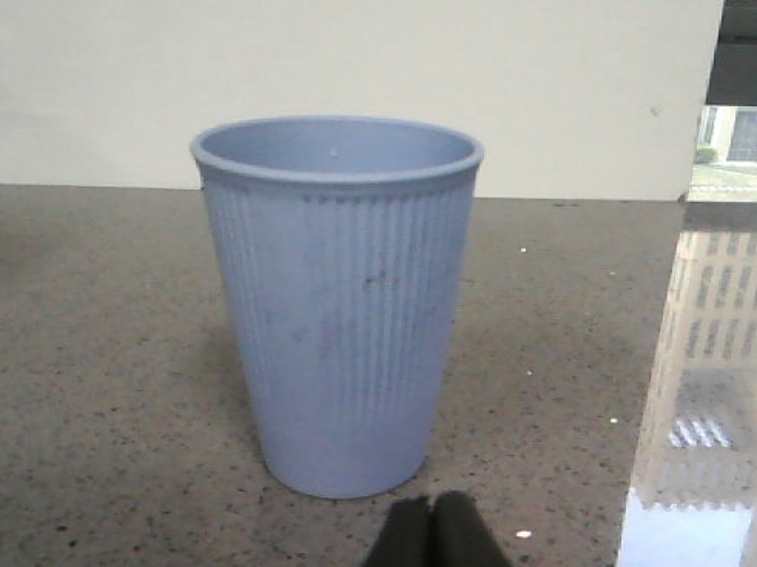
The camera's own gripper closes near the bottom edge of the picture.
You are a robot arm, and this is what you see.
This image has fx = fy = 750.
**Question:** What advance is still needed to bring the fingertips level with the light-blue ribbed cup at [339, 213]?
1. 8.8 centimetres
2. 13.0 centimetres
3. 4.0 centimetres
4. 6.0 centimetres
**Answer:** 1. 8.8 centimetres

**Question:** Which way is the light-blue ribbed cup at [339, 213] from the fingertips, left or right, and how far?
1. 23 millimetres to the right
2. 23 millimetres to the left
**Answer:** 2. 23 millimetres to the left

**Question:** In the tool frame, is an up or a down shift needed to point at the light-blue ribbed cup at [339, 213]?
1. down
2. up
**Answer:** 2. up

